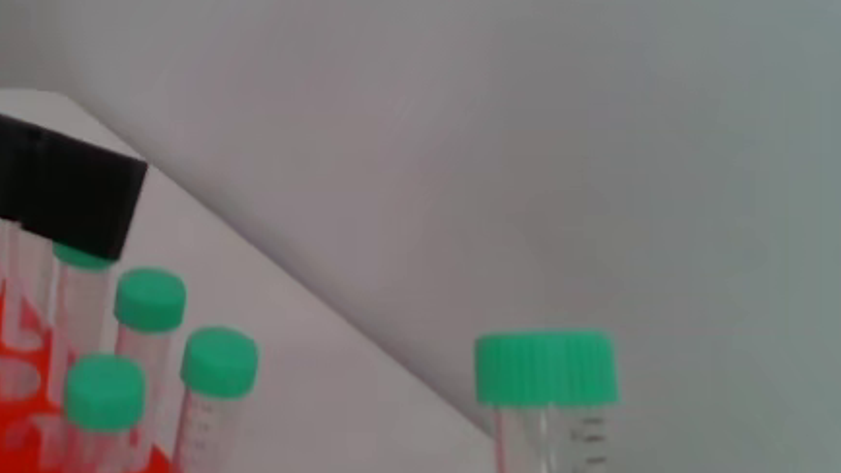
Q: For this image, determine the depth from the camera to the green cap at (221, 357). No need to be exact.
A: About 31 centimetres
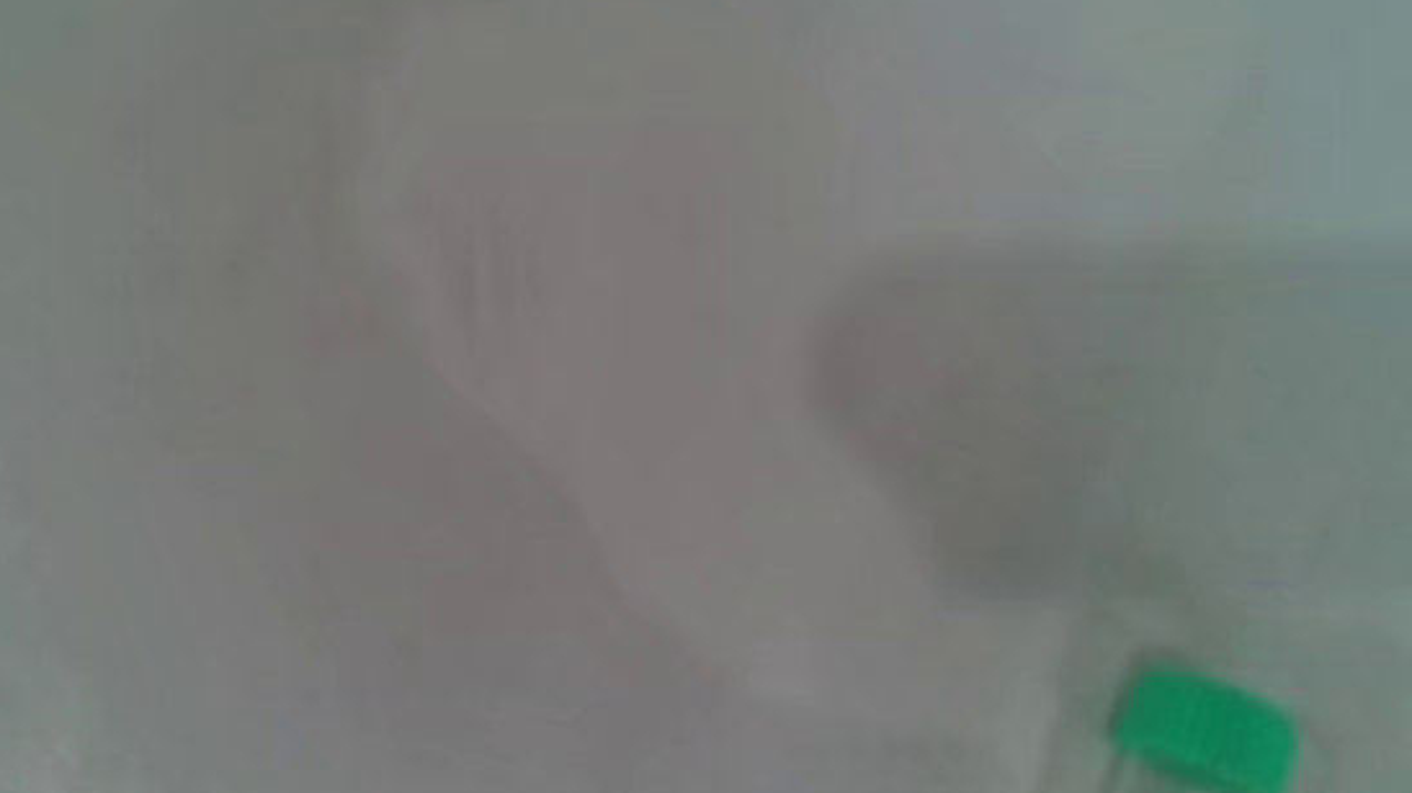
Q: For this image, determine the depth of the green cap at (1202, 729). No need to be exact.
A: About 23 centimetres
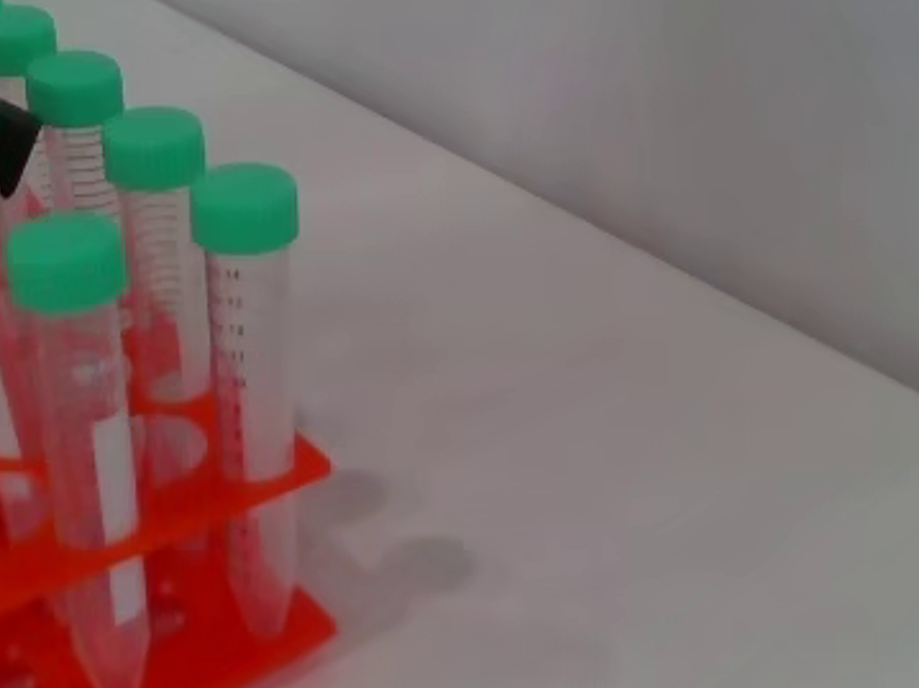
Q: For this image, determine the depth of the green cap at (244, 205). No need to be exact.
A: About 29 centimetres
